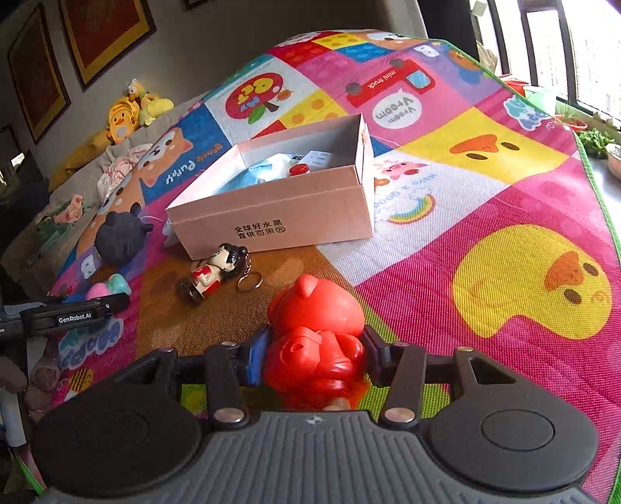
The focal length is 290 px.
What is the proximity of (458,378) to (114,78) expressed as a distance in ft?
6.49

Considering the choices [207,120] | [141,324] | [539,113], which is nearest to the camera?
[141,324]

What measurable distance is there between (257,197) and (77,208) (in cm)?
181.2

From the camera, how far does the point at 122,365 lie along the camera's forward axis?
20.7 centimetres

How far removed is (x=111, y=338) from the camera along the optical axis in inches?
9.51

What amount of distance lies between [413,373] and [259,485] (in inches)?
2.09

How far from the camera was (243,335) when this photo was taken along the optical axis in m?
0.20

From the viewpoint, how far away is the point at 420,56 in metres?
0.42

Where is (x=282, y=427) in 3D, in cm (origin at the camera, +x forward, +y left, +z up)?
(5.3, 0.7, -3.5)

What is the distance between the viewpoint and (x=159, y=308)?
256mm

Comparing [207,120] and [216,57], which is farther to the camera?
[216,57]

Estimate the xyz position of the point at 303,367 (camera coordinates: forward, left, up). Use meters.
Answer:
(0.100, 0.004, -0.038)

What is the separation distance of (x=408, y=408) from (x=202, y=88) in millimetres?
1542

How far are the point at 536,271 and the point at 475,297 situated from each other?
0.06m

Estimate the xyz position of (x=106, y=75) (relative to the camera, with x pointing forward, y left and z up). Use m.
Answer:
(1.128, 1.263, 1.123)

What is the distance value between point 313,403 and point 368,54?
0.60 m

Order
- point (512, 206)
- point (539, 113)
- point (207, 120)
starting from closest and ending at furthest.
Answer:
point (512, 206), point (539, 113), point (207, 120)

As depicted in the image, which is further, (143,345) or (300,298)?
(143,345)

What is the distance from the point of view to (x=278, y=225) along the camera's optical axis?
25.0 cm

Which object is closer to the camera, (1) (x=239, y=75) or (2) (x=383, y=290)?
(2) (x=383, y=290)

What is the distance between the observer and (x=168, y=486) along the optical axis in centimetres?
3.3

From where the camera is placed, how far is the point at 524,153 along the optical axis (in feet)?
0.99

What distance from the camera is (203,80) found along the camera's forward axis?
1150mm
